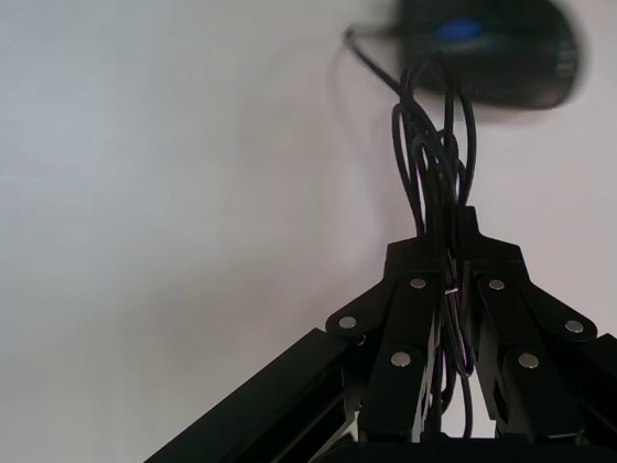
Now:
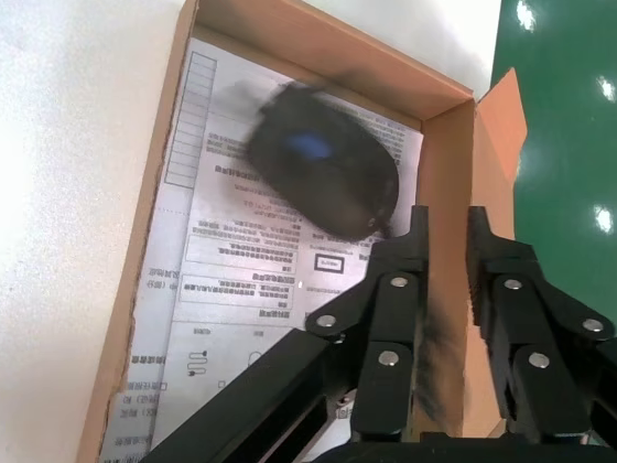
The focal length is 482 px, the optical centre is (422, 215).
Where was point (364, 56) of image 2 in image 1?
out of view
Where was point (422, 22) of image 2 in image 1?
out of view
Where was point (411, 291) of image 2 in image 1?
on the gripper
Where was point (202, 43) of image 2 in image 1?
out of view
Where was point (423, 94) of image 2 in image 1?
out of view
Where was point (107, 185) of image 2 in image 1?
out of view
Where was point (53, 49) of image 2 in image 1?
out of view
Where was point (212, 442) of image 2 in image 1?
on the gripper
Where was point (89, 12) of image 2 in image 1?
out of view
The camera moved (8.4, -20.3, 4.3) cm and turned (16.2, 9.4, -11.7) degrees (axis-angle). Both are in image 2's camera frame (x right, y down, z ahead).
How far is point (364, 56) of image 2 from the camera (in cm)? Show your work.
Same point in image 1: out of view, so can't triangulate
Depth ≈ 26.2 cm
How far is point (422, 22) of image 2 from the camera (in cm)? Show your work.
Same point in image 1: out of view, so can't triangulate
Depth ≈ 34.7 cm
